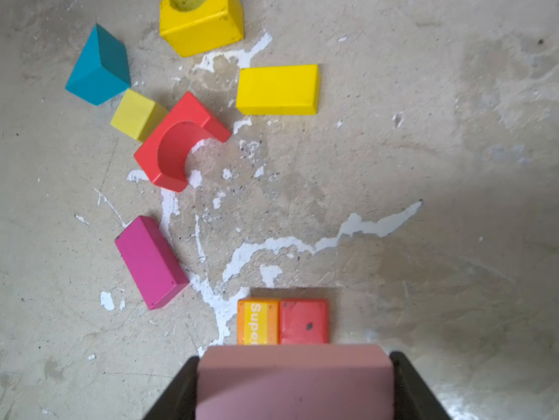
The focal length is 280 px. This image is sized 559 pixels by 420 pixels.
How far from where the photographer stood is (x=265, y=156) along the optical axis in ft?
0.690

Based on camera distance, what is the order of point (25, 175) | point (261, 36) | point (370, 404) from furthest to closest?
point (25, 175), point (261, 36), point (370, 404)

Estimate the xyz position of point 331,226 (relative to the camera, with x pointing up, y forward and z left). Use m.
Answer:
(-0.011, 0.189, -0.035)

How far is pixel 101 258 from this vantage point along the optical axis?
0.244 meters

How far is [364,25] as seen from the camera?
0.658 ft

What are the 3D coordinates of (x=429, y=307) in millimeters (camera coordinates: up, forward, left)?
(-54, 165, -89)

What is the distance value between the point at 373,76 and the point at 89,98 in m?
0.242

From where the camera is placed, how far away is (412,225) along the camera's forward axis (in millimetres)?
173

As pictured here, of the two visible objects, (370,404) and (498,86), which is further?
(498,86)

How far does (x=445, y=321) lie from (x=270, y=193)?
5.22 inches

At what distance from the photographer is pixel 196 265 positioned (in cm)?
21.5

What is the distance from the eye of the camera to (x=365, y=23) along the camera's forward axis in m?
0.201

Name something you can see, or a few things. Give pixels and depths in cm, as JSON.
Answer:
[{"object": "matte pink brick", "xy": [295, 401], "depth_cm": 7.5}]

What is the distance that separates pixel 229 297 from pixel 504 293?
170mm

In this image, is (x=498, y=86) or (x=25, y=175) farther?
(x=25, y=175)

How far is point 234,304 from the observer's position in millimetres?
202

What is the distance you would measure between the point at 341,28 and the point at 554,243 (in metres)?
0.185

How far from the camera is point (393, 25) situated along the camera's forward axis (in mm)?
194
